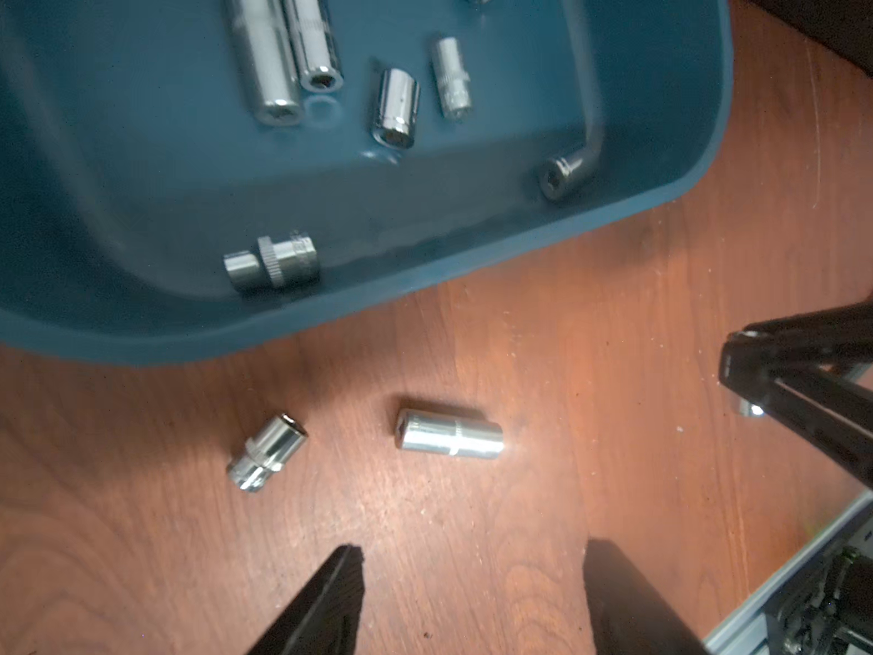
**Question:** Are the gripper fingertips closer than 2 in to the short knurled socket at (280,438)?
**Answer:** No.

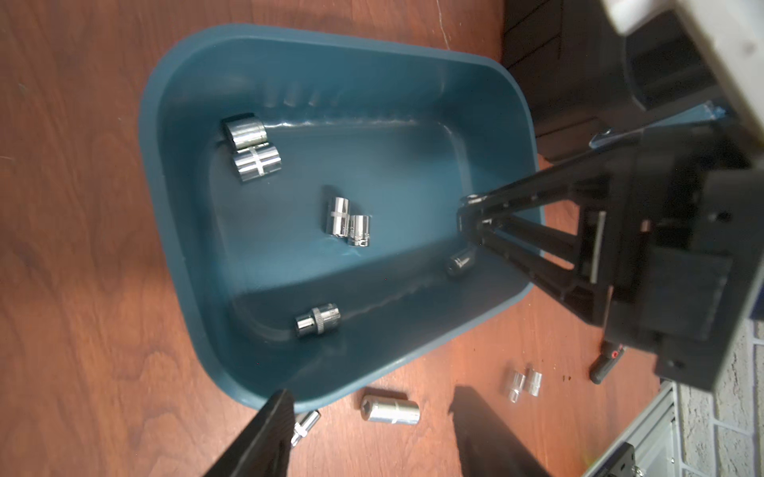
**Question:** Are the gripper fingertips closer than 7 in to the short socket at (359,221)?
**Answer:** Yes.

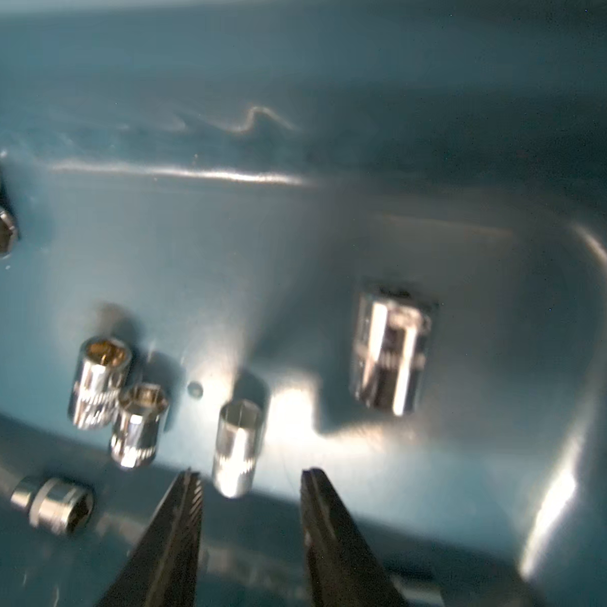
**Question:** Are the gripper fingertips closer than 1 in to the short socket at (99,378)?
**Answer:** No.

